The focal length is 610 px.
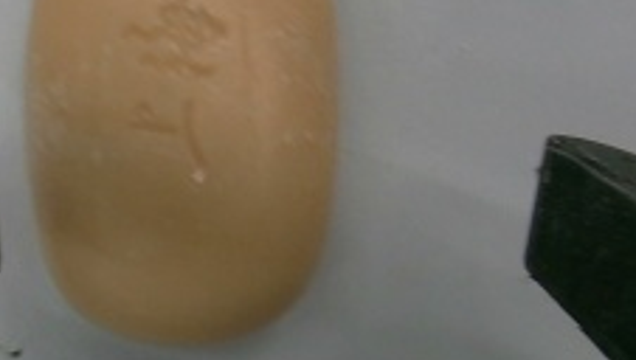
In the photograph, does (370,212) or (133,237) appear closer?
(133,237)

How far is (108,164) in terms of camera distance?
0.332 ft

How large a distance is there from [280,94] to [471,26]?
50 mm

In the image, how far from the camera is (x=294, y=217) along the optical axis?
0.354 feet

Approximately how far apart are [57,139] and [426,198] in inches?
2.95

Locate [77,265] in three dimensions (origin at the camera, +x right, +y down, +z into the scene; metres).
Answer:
(-0.043, 0.016, 0.106)

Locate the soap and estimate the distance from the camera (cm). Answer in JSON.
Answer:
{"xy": [181, 91], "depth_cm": 10.1}

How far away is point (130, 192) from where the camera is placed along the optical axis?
10.2cm

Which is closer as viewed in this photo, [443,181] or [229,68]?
[229,68]

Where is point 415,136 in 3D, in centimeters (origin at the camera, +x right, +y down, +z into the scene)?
(2.0, -0.9, 13.2)

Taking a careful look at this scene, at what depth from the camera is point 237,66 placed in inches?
4.04

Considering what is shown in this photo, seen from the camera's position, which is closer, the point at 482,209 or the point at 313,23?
the point at 313,23

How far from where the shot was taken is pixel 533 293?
0.450 feet

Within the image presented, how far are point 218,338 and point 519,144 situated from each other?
0.239ft

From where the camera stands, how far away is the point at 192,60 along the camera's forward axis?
101 millimetres

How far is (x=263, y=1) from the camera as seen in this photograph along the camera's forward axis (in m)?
0.104

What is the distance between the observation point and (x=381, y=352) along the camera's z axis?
5.28 inches
